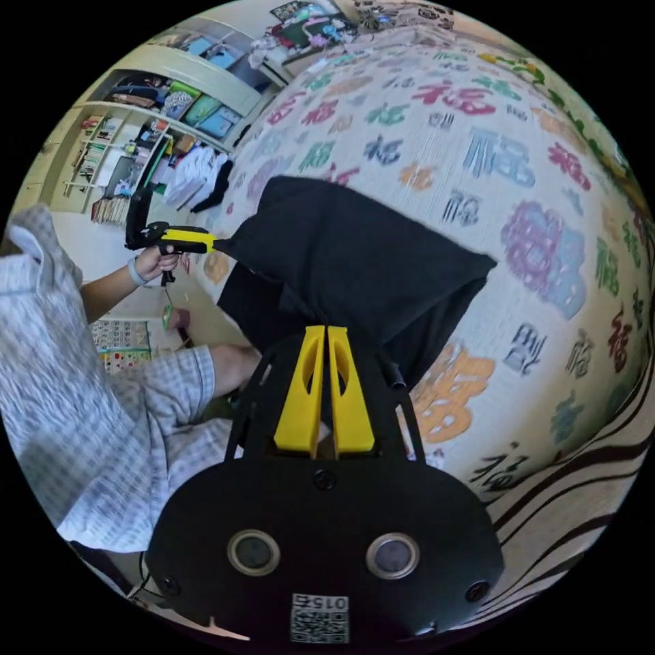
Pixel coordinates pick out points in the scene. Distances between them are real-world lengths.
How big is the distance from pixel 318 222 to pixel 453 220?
0.719 feet

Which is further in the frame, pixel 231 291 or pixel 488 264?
pixel 231 291

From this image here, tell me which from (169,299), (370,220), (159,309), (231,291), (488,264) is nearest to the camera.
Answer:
(488,264)

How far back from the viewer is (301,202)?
0.313 metres

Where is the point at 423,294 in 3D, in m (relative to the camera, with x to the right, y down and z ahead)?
(0.124, -0.049, 0.230)

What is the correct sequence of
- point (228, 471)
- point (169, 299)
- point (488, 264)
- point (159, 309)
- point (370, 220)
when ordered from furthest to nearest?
point (169, 299) → point (159, 309) → point (370, 220) → point (488, 264) → point (228, 471)

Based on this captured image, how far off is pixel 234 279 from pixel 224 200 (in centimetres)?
35.7

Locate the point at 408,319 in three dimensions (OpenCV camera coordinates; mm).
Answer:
(105, -17, 238)

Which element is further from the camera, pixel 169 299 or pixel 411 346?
pixel 169 299

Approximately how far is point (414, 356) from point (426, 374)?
0.110ft

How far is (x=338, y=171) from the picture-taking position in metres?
0.304

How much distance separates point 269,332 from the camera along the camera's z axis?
0.366 m

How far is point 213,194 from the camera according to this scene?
524 millimetres

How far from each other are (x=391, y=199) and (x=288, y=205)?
0.637 feet

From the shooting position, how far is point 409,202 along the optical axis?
0.800 feet

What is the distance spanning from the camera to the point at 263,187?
41.5 cm

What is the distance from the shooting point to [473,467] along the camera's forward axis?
20.2 cm

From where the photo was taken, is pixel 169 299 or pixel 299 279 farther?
pixel 169 299

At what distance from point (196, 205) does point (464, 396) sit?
1.038 meters

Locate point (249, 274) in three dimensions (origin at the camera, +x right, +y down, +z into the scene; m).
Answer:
(-0.185, -0.134, 0.415)

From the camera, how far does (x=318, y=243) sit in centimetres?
30.3

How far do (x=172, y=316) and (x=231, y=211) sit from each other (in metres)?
1.500

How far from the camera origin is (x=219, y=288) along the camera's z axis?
499 millimetres
